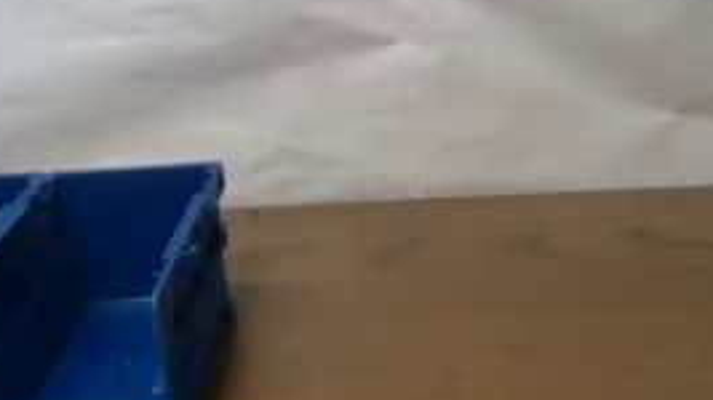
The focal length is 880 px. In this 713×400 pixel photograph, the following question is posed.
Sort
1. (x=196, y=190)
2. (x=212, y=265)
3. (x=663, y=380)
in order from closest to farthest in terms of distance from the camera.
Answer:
1. (x=663, y=380)
2. (x=212, y=265)
3. (x=196, y=190)

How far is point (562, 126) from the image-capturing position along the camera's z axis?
1.972 feet

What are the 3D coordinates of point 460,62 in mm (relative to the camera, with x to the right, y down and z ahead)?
(69, -88, 587)

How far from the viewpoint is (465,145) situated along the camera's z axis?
61.0 cm

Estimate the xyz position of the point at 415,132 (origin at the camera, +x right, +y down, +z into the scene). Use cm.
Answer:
(4.1, -4.5, 60.7)

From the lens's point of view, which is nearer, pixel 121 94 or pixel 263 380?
pixel 263 380

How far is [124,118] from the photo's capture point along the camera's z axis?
0.609 m

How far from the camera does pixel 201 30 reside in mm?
583

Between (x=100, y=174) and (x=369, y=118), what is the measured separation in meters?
0.195

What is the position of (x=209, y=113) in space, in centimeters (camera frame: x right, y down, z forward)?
(-9.8, -5.6, 60.6)

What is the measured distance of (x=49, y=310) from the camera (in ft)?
1.495

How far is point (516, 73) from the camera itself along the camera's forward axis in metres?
0.588

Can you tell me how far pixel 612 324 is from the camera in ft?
1.497

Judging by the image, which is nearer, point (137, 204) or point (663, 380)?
point (663, 380)

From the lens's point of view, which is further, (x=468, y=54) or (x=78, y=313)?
(x=468, y=54)

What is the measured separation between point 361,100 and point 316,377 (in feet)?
0.753

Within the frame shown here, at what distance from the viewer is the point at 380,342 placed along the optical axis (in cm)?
45.6

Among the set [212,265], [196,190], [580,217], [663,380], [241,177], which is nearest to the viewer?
[663,380]

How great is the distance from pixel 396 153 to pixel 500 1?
120mm

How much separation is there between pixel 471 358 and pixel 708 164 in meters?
0.275

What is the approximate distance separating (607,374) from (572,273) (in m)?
0.106

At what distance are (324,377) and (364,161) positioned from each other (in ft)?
0.723

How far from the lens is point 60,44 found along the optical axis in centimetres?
58.9
